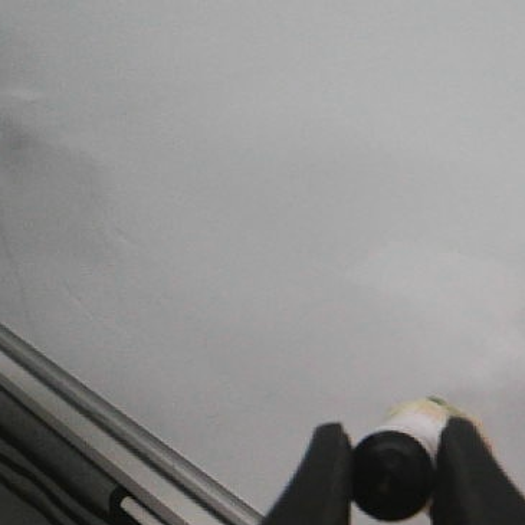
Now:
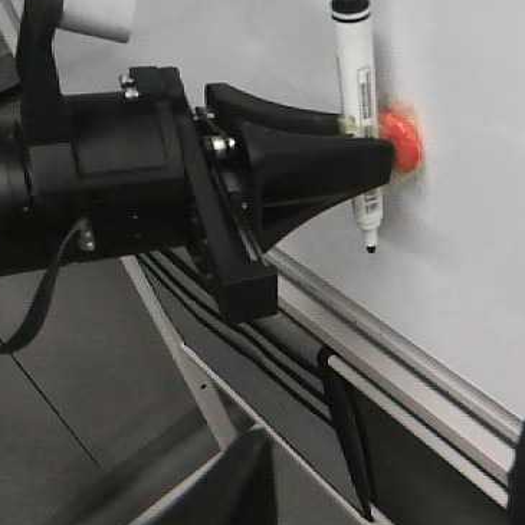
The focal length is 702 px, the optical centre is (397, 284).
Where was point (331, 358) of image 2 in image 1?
[125, 501]
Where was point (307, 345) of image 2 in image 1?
[100, 488]
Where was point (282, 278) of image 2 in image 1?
[75, 410]
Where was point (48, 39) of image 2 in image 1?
moved
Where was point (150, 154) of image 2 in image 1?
out of view
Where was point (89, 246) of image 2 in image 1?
moved
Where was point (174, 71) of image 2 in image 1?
moved
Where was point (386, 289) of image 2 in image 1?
[179, 415]
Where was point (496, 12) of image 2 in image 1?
[270, 135]
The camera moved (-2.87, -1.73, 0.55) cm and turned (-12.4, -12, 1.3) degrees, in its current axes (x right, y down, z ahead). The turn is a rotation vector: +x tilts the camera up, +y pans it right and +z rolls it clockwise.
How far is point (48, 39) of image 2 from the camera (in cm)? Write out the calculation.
Match in image 1: it moved, so can't triangulate
Depth ≈ 22.7 cm
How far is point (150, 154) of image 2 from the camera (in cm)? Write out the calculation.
Match in image 1: out of view, so can't triangulate
Depth ≈ 25.1 cm
